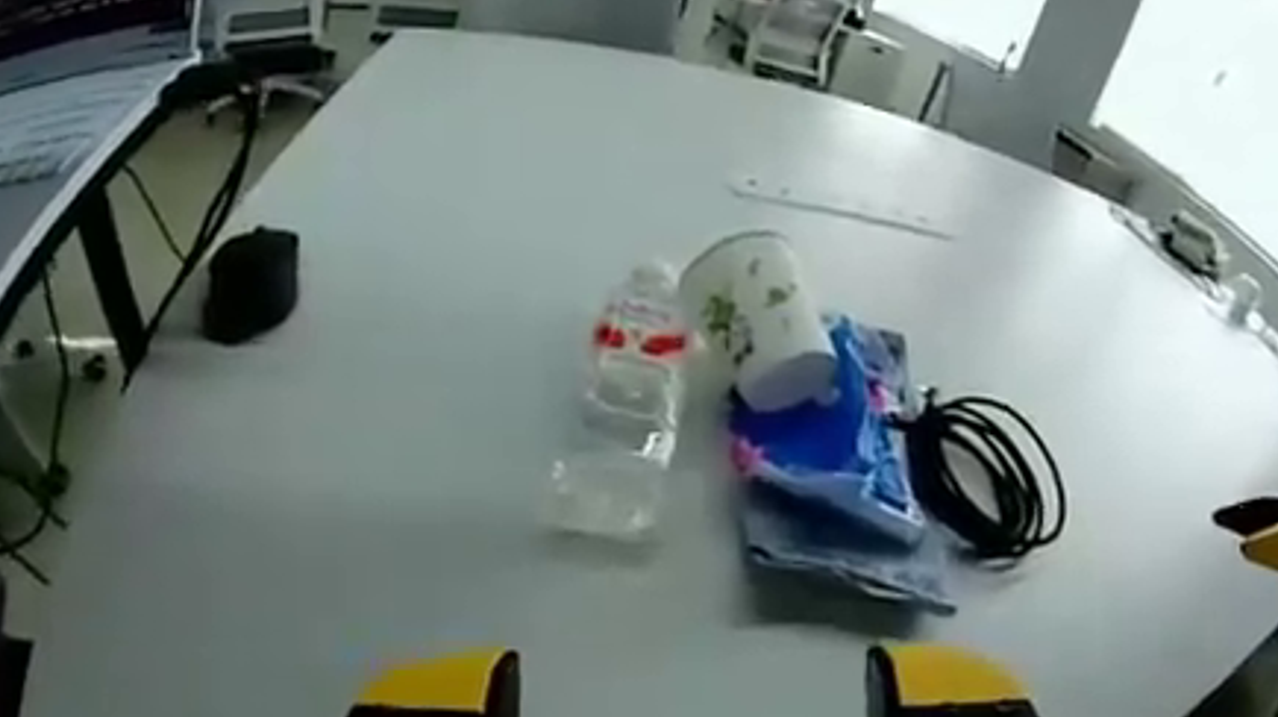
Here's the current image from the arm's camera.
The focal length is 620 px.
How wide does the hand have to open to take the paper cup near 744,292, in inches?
Approx. 2.3 inches.
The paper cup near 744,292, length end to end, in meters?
Approx. 0.093 meters.
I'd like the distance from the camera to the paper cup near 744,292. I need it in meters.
Approx. 0.313 meters.
